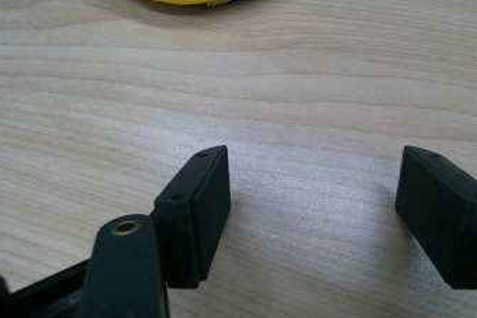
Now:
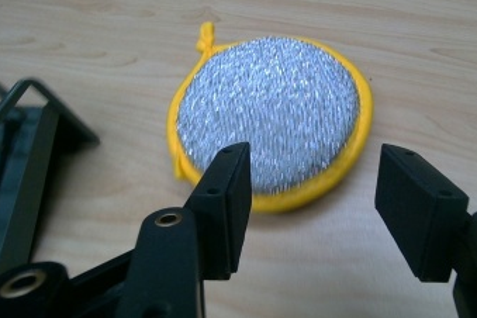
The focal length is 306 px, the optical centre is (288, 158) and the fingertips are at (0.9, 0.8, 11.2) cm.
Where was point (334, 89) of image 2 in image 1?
out of view
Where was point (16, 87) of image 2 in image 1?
out of view
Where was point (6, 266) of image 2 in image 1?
out of view
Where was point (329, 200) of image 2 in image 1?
[255, 0]
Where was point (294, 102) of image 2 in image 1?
out of view
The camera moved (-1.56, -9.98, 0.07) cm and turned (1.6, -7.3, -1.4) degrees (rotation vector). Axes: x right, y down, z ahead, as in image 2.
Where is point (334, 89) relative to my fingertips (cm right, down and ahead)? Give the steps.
Same point in image 1: out of view, so can't triangulate
Estimated depth ≈ 16.6 cm
Right of the camera = (x - centre x) × depth / focal length = (334 - 288) × 16.6 / 306 = 2.5 cm
Down from the camera = (y - centre y) × depth / focal length = (89 - 158) × 16.6 / 306 = -3.7 cm
Offset = (right, down, depth) - fingertips = (2.5, -3.7, 16.6) - (0.9, 0.8, 11.2) = (1.6, -4.5, 5.4) cm
Between the fingers? no
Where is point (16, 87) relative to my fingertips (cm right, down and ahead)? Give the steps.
Same point in image 1: out of view, so can't triangulate
Estimated depth ≈ 14.5 cm
Right of the camera = (x - centre x) × depth / focal length = (16 - 288) × 14.5 / 306 = -12.9 cm
Down from the camera = (y - centre y) × depth / focal length = (87 - 158) × 14.5 / 306 = -3.4 cm
Offset = (right, down, depth) - fingertips = (-12.9, -3.4, 14.5) - (0.9, 0.8, 11.2) = (-13.8, -4.2, 3.3) cm
Between the fingers? no
